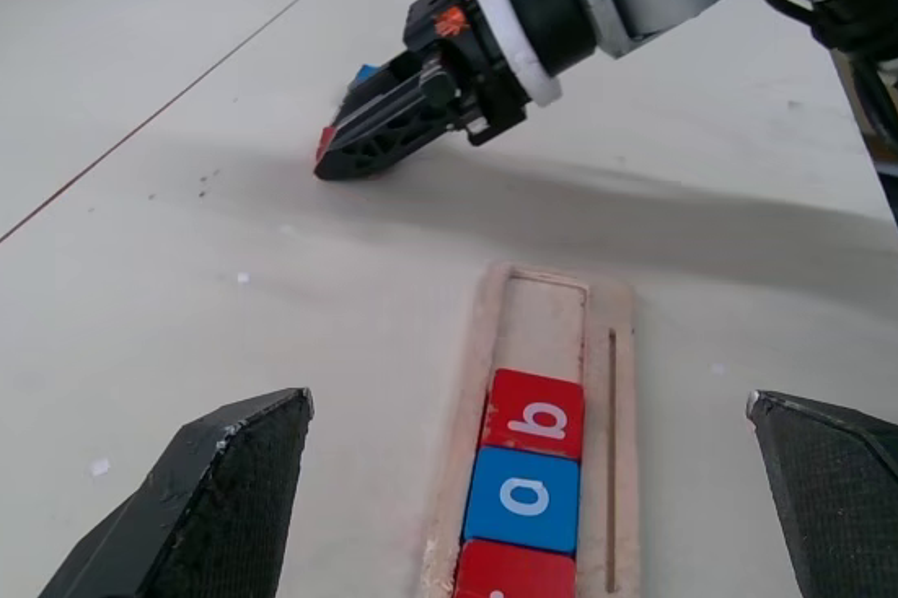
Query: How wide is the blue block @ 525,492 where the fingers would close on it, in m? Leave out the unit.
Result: 0.031
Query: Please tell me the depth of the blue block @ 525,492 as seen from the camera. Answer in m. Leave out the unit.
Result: 0.189
